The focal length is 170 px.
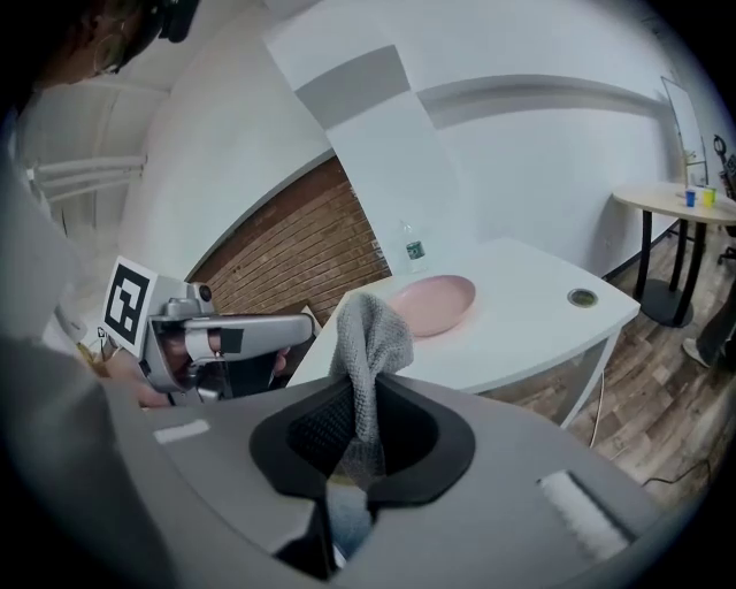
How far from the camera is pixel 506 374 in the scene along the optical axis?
215 millimetres

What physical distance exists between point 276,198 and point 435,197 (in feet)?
2.930

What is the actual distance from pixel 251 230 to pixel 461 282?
4.185 feet

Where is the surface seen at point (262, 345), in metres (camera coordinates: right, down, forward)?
(-0.082, 0.040, 0.119)

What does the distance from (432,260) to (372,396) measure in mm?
733

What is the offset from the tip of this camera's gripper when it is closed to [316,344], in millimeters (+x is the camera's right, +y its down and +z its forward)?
(-162, 110, 425)

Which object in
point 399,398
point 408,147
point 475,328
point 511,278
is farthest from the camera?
point 408,147

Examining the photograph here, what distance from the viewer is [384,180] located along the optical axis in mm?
633

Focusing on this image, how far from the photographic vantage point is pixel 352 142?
582 mm

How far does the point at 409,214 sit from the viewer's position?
2.211 ft

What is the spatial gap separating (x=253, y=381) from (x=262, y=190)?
103.5 cm

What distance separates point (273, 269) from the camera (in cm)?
112.8

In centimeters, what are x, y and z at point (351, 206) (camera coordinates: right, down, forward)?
(-9.8, -46.7, 87.2)

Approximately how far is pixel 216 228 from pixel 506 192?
65.28 inches

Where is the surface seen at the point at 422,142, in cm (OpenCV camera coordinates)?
(20.8, -59.6, 54.1)

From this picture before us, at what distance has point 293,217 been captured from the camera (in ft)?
3.101

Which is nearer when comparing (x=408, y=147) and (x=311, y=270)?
(x=408, y=147)

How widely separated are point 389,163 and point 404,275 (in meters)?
0.469

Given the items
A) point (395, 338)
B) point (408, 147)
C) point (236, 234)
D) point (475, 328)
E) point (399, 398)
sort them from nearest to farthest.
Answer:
point (399, 398), point (395, 338), point (475, 328), point (408, 147), point (236, 234)

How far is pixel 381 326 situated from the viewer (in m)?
0.104

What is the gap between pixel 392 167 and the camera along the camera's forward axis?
60.6 centimetres

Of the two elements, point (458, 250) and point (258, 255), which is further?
point (258, 255)

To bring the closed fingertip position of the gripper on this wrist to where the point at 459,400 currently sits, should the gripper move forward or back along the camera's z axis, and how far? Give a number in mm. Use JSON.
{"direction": "back", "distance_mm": 39}

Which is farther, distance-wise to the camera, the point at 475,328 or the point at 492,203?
the point at 492,203

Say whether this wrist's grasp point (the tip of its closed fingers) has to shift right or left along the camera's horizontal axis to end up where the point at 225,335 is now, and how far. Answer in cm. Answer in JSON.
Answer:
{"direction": "left", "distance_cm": 9.8}

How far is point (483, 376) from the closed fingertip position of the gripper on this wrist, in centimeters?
24.2

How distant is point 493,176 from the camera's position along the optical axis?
21.54 inches
